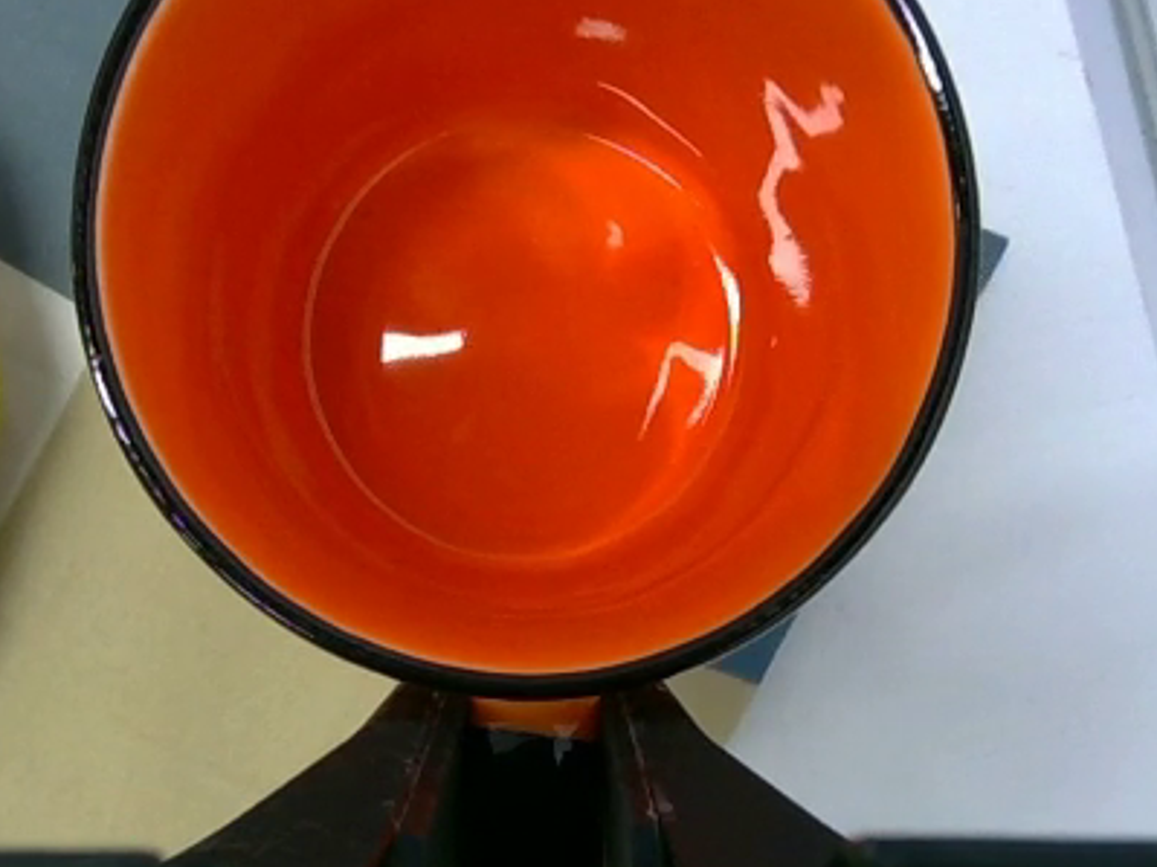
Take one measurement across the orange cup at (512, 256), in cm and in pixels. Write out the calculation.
True size ≈ 8.6 cm
Opposite edges: (76, 256), (975, 256)
Size in pixels = 975 - 76 = 899 px
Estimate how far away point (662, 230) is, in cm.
16.7
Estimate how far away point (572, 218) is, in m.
0.170
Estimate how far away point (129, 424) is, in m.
0.106
